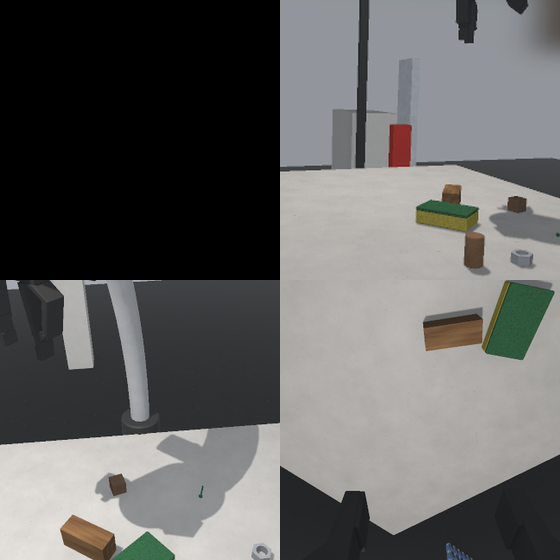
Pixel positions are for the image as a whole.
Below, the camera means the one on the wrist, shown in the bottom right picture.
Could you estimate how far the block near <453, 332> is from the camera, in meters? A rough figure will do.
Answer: ~0.34 meters
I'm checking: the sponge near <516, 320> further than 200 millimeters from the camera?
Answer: Yes
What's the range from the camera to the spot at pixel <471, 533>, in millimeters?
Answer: ~1888 millimeters
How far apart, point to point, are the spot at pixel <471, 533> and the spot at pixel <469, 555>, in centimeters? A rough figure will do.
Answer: ~36 centimeters
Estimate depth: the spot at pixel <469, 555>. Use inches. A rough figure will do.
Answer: ~82 inches
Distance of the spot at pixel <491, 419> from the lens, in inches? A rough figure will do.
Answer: ~19 inches
